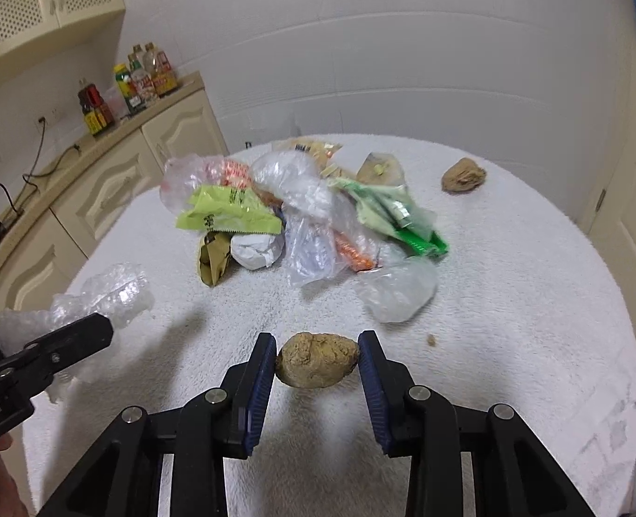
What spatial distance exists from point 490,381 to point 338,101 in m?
1.015

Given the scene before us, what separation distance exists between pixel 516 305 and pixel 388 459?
0.375 ft

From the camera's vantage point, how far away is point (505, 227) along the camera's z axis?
18.6 cm

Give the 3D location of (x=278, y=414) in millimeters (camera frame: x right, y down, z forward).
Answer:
(-20, 80, 130)

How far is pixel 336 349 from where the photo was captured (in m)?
0.107

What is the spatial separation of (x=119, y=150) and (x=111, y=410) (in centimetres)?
77.9

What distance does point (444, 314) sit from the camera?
0.494 feet

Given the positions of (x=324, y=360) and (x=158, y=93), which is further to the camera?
(x=158, y=93)

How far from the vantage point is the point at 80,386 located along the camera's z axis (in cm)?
15.7

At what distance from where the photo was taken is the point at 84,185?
0.542m

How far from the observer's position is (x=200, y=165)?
0.246 metres

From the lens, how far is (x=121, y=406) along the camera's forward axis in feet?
0.469

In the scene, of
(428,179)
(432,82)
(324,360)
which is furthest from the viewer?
(432,82)

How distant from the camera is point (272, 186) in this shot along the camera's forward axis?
190 mm

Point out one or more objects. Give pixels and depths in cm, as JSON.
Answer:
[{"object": "small crumb", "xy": [431, 340], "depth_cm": 14.1}]

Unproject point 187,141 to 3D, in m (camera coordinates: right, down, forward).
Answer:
(-0.477, -0.434, 0.911)

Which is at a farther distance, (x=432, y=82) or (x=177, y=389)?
(x=432, y=82)

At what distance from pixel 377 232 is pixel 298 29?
94.6cm
